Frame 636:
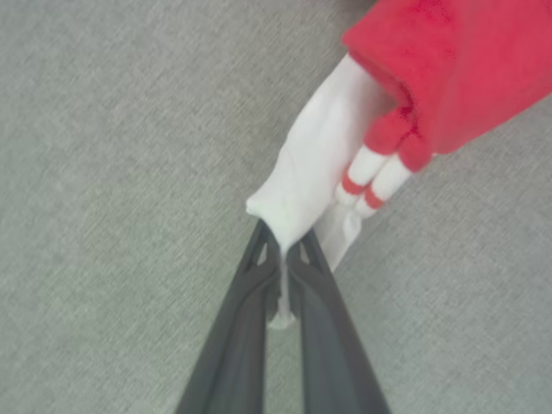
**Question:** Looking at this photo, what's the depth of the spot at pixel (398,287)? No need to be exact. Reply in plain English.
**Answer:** About 155 millimeters.

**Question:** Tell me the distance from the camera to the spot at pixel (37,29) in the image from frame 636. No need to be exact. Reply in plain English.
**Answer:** That's 181 millimeters.

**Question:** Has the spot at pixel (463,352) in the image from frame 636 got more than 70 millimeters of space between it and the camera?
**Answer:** yes

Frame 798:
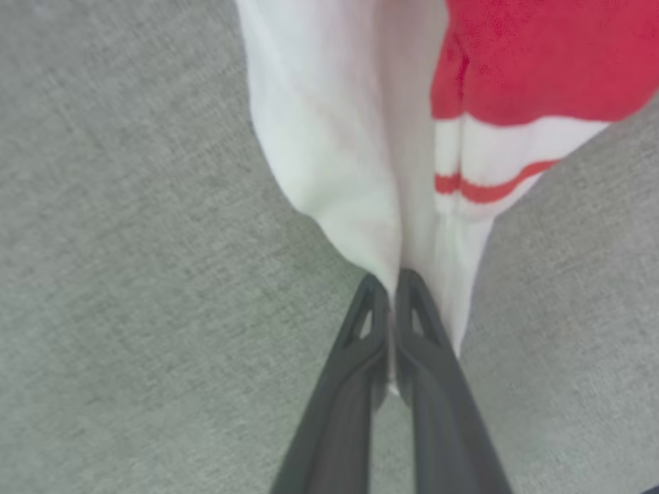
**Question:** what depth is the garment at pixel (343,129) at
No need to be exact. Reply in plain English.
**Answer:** Roughly 93 millimeters.

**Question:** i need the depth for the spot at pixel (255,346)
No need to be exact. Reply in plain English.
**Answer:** Around 117 millimeters.

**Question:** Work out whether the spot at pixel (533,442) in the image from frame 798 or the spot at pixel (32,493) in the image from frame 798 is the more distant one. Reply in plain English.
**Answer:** Looks like the spot at pixel (32,493) in the image from frame 798.

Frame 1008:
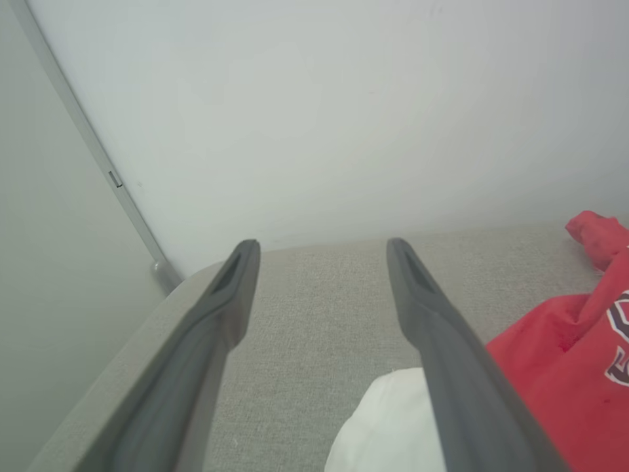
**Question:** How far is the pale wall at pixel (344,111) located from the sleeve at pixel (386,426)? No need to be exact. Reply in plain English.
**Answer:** approx 456 millimeters

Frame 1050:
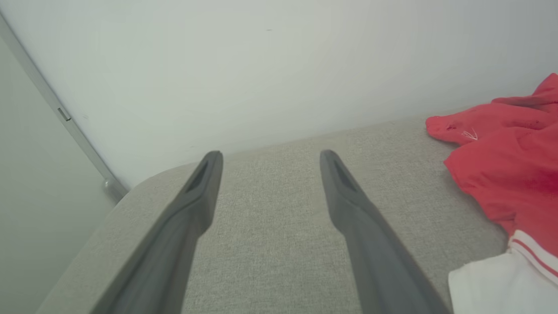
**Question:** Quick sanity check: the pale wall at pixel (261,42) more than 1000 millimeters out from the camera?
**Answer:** no

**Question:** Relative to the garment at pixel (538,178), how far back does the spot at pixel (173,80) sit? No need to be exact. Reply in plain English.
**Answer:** The spot at pixel (173,80) sits 363 millimeters further back.

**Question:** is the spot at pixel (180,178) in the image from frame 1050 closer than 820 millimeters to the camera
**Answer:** yes

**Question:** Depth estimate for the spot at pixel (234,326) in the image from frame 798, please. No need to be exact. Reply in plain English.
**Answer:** Around 117 millimeters.

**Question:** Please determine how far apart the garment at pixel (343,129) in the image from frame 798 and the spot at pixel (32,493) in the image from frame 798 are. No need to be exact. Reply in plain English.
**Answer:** Roughly 151 millimeters.

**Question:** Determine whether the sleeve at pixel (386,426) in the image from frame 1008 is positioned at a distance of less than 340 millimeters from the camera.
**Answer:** yes

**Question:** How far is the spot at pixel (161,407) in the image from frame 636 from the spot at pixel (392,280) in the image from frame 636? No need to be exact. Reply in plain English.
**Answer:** Roughly 130 millimeters.

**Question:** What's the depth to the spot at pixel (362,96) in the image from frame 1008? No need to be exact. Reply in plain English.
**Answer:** Approximately 500 millimeters.

